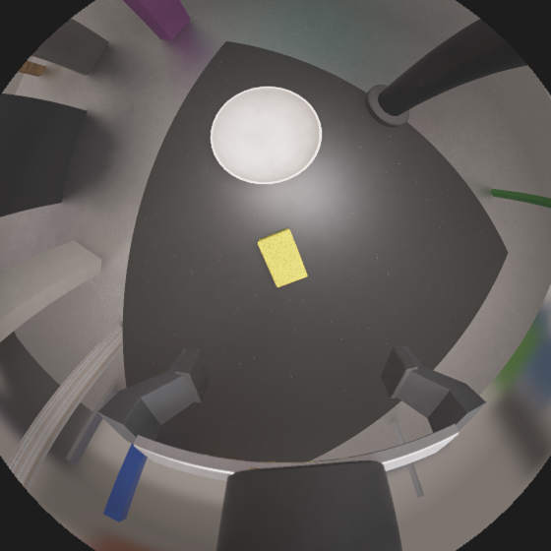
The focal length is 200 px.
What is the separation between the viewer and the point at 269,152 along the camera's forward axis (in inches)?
11.63

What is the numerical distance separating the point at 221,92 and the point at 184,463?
1.471 ft

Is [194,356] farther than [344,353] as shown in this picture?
No

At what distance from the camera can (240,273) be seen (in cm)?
37.8

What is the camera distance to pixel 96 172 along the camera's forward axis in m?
0.840

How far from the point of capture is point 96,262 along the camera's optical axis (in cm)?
100.5

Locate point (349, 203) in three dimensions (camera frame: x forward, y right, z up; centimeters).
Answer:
(32.8, 13.0, 12.7)

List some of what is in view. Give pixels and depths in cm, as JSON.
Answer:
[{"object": "sponge", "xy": [282, 257], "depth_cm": 33.6}, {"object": "bowl", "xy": [266, 135], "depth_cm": 28.4}]

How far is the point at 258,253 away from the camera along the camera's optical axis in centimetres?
36.4

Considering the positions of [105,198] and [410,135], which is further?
[105,198]

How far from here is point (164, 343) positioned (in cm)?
45.0

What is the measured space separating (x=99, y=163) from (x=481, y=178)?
258.4 centimetres

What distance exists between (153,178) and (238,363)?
0.450m

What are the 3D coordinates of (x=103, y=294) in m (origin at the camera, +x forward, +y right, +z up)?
(1.155, -1.293, -0.144)

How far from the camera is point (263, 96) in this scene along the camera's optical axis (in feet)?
0.765

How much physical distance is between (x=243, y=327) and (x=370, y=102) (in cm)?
50.7

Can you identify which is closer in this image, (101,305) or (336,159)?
(336,159)

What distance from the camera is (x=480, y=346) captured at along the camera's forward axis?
1360 millimetres
